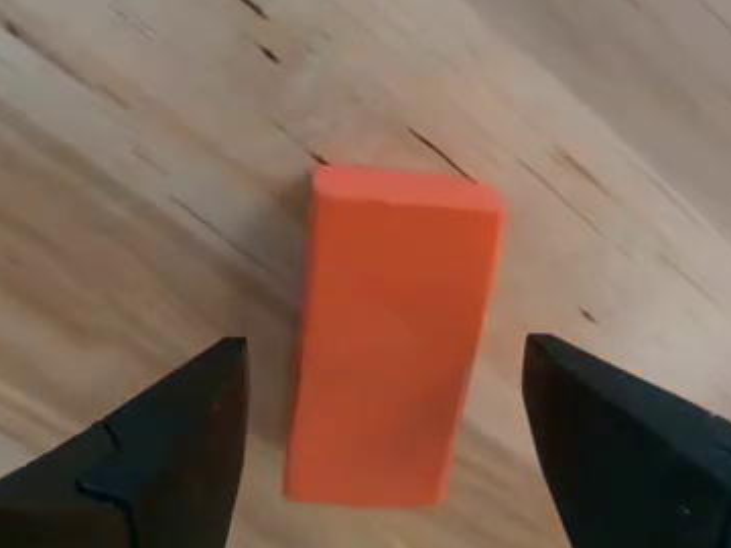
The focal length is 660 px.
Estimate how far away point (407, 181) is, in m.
0.10
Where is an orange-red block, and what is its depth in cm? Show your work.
Pixel: (390, 333)
Opposite edges: (301, 331), (477, 347)
Span in the image = √((477 - 301)² + (347 - 331)²) = 177 px
True span ≈ 2.8 cm
Distance from the camera = focal length × true span / span in the image = 660 × 2.8 / 177 = 10.4 cm
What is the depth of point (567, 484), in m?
0.09
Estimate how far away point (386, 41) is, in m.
0.10
